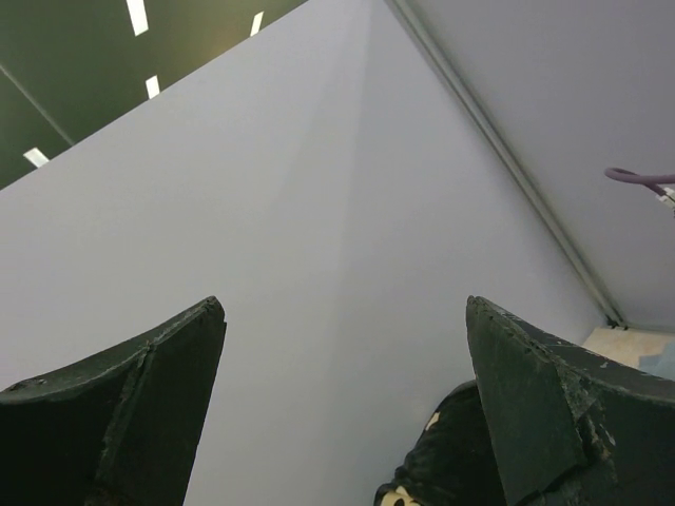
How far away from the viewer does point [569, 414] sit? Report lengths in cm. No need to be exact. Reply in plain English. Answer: Point [569, 414] sits 8 cm from the camera.
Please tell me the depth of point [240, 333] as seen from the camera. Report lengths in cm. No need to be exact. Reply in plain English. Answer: The distance from the camera to point [240, 333] is 70 cm.
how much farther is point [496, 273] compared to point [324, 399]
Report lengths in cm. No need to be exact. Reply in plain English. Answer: How much farther point [496, 273] is than point [324, 399] from the camera: 14 cm.
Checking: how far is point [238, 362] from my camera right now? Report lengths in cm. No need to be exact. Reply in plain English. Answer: Point [238, 362] sits 69 cm from the camera.
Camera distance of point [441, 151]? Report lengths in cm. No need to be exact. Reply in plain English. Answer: In this image, the depth of point [441, 151] is roughly 85 cm.
